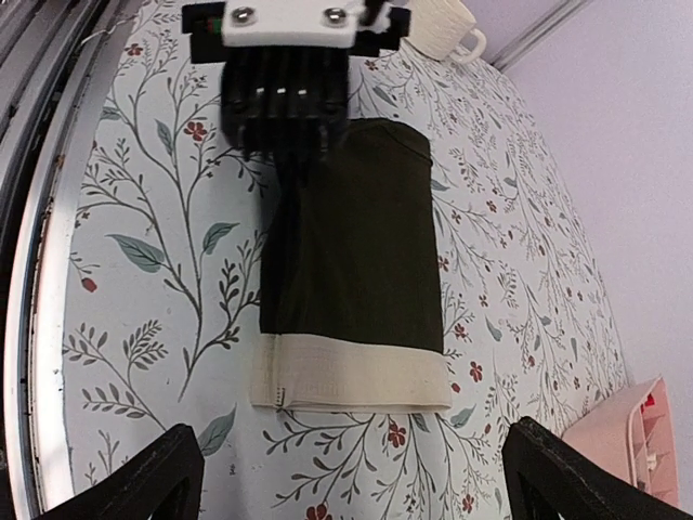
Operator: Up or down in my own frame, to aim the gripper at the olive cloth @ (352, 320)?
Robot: Go down.
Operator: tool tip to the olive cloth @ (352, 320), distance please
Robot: The fingertips are 11.9 centimeters from the olive cloth.
